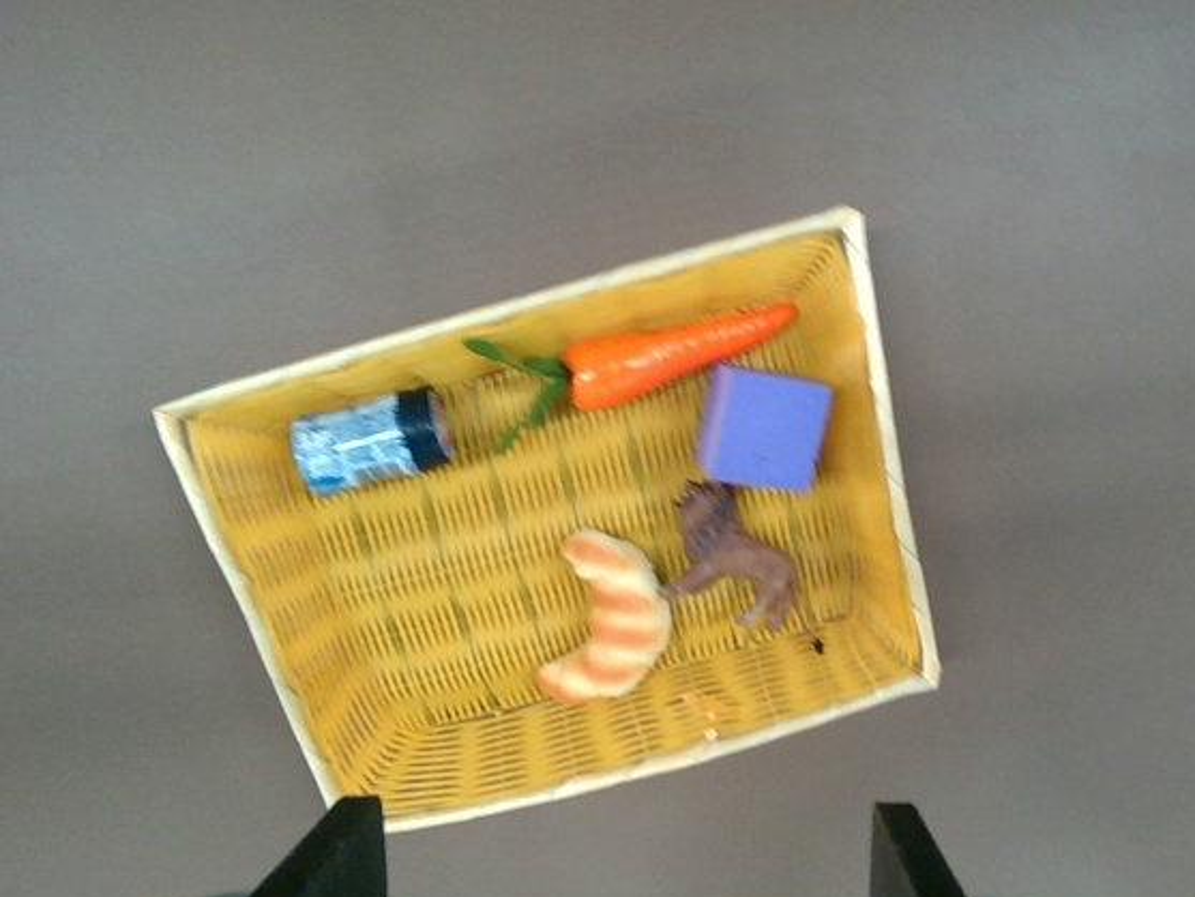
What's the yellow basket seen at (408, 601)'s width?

372 millimeters

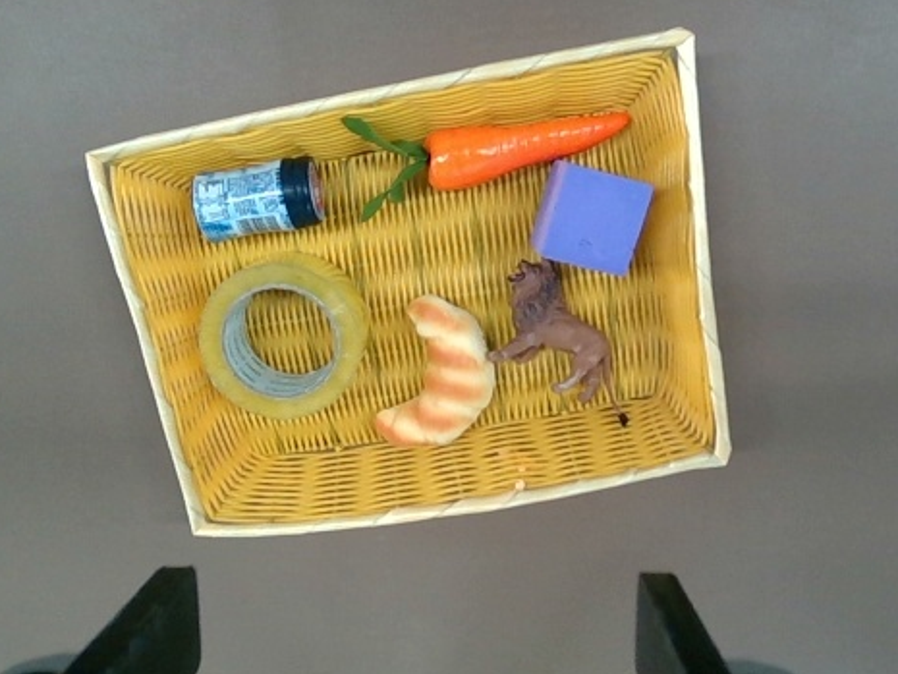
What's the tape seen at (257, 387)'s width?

119 millimeters

